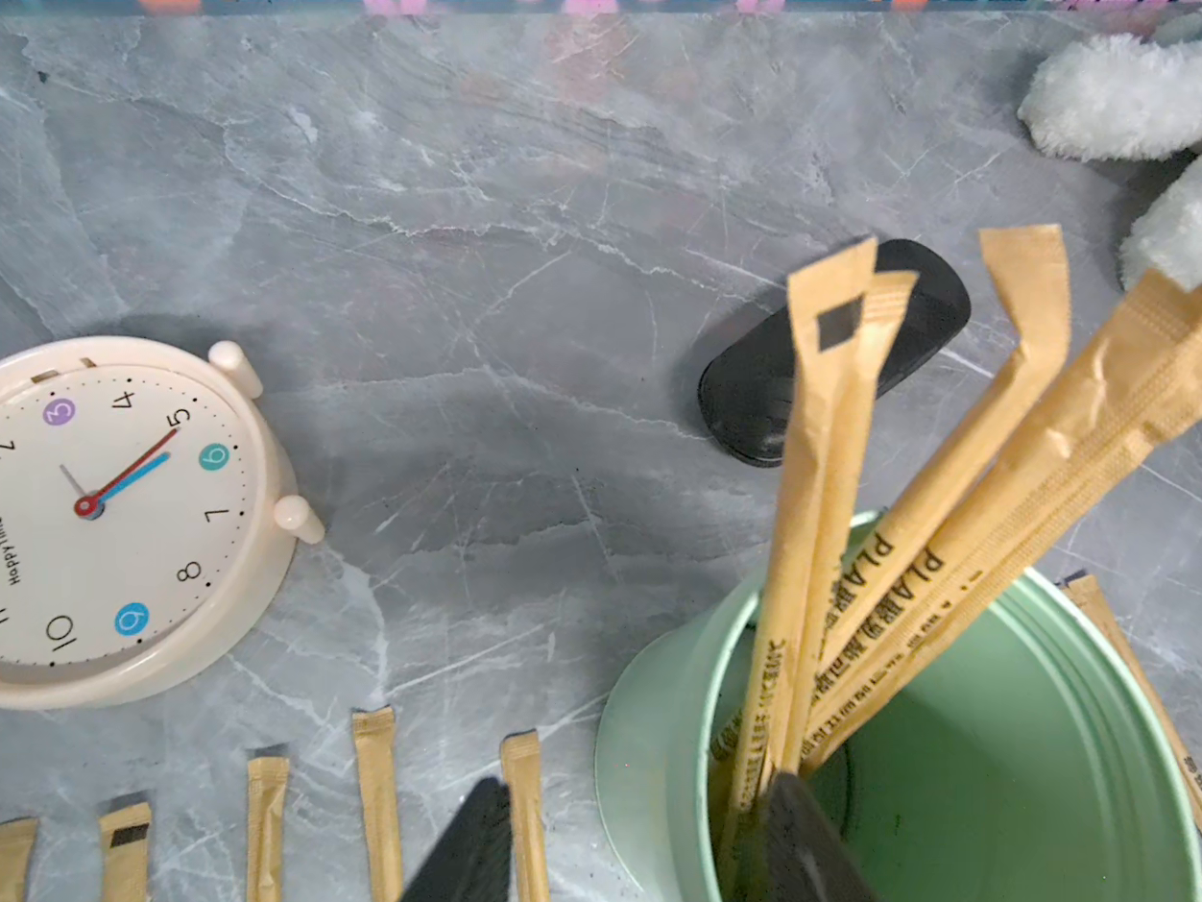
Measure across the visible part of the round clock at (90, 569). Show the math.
Actual size ≈ 12.8 cm
Edge pixels: (1, 361), (145, 696)
Size in pixels = √((145 - 1)² + (696 - 361)²) = 365 px
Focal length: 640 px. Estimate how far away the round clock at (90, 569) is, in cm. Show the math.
Depth = focal length × actual size / size in pixels = 640 × 12.8 / 365 = 22.4 cm
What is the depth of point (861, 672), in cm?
13.0
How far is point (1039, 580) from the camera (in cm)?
14.6
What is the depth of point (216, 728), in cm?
23.7
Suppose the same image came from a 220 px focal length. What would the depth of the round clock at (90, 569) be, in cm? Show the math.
Depth = focal length × actual size / size in pixels = 220 × 12.8 / 365 = 7.7 cm
